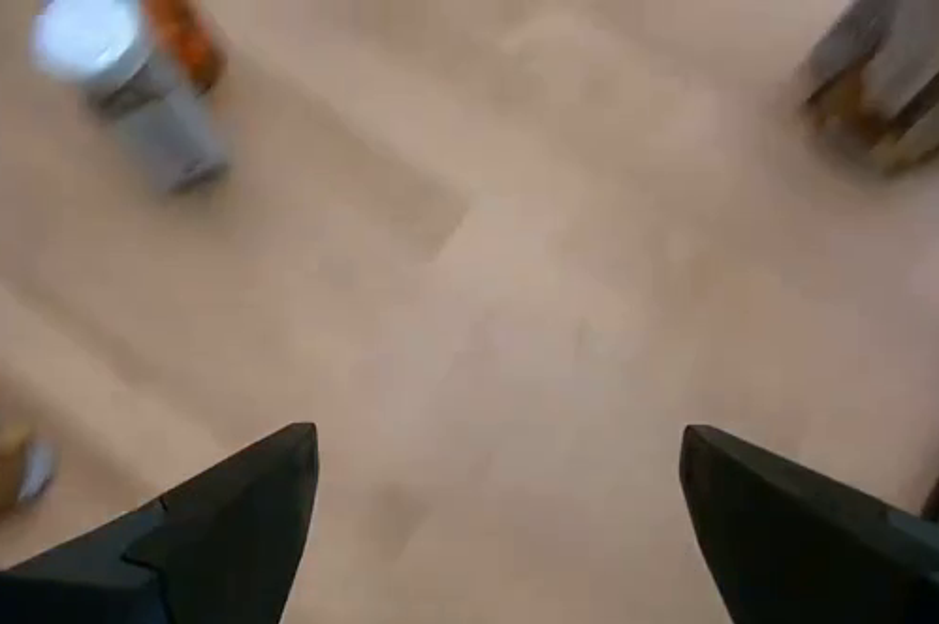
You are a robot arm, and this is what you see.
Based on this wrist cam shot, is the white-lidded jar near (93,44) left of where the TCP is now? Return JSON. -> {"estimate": true}
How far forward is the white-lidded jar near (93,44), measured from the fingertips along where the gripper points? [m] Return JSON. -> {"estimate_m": 0.208}
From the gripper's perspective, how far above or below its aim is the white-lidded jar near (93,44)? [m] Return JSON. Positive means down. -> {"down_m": -0.085}
